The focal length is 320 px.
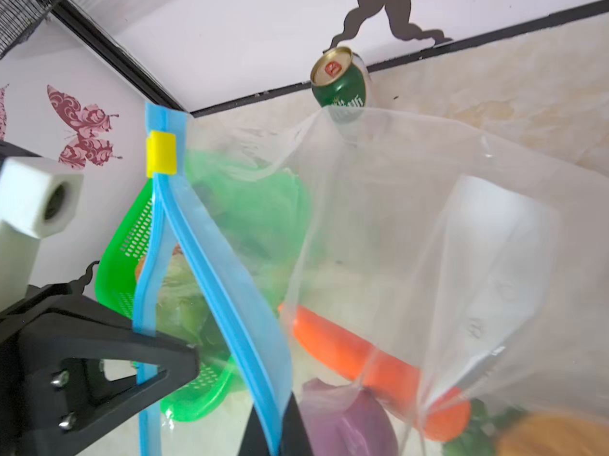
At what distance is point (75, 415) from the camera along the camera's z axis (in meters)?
0.151

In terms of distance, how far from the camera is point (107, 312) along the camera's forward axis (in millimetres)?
171

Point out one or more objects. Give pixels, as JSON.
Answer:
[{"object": "clear crinkly plastic bag", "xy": [500, 258]}, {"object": "light-blue zipper strip", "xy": [225, 299]}]

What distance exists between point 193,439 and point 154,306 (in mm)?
318

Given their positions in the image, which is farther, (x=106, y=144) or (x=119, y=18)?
(x=106, y=144)

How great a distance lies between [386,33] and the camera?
49.9 centimetres

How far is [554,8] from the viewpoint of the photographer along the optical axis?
0.414m

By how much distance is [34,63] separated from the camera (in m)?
0.588

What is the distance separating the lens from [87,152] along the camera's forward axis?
0.676 metres

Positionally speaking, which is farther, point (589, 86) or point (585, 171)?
point (589, 86)

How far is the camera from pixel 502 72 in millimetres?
393

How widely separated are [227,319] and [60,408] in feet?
0.426

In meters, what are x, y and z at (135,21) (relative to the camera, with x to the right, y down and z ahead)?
(-0.343, -0.391, 0.618)

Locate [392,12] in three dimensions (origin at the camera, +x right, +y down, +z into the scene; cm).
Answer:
(12.2, -28.9, 47.2)

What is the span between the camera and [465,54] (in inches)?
16.98

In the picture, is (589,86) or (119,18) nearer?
(589,86)

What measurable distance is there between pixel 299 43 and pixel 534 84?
35.5cm

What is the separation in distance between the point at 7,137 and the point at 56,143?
0.081 m
